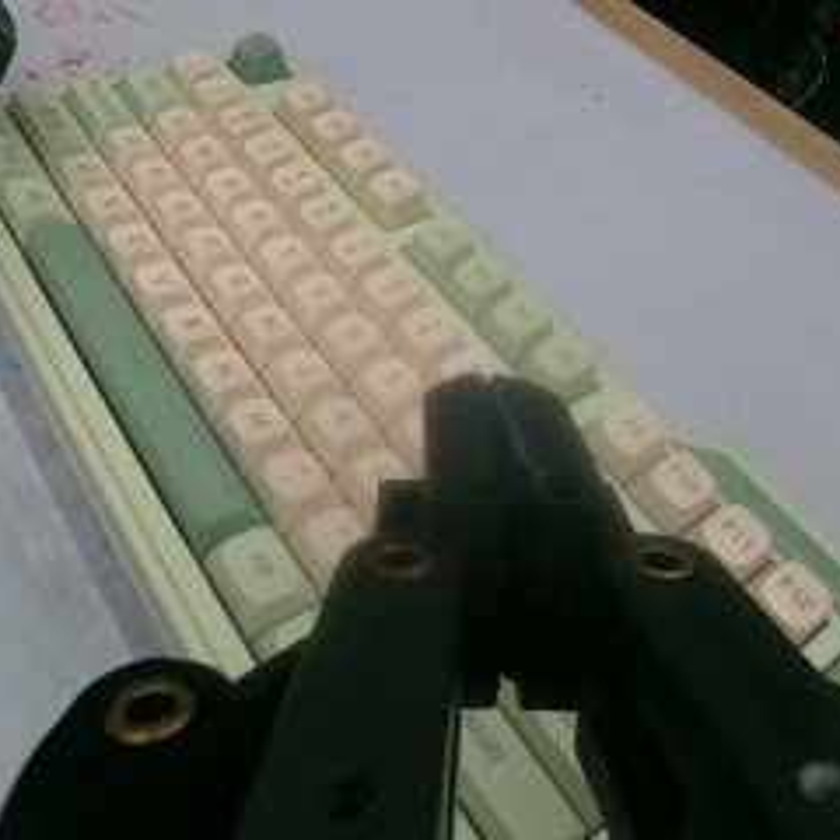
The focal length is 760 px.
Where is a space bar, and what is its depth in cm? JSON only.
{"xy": [194, 474], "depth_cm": 18.1}
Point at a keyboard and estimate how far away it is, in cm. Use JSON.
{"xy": [243, 288], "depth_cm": 21.8}
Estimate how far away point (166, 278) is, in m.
0.216
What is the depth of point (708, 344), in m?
0.296
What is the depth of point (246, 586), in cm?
16.5
